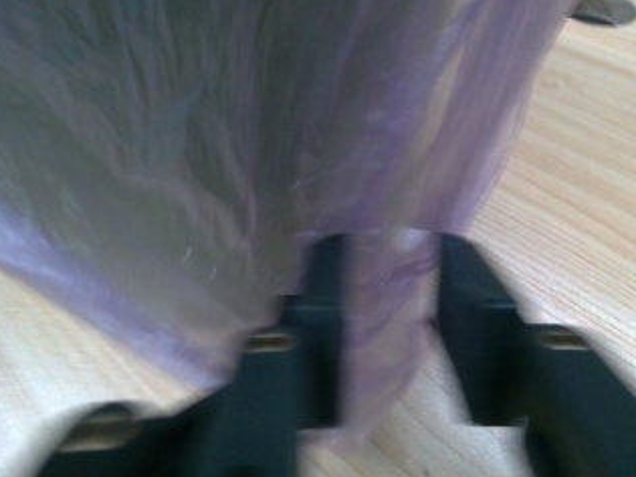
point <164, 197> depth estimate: 0.19 m.
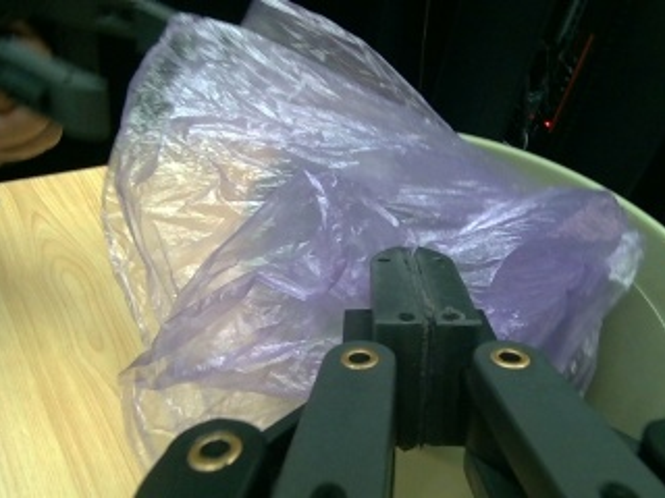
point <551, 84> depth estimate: 1.88 m.
